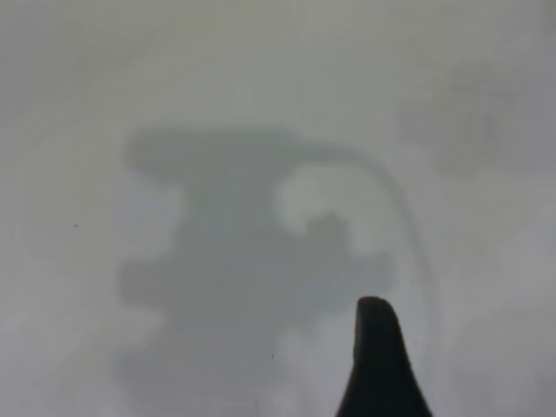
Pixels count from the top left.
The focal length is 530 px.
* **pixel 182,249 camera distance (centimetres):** 31
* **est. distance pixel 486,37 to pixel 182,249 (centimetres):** 22
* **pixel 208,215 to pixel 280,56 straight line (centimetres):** 10
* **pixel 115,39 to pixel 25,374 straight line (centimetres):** 20
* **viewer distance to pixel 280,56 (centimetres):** 31
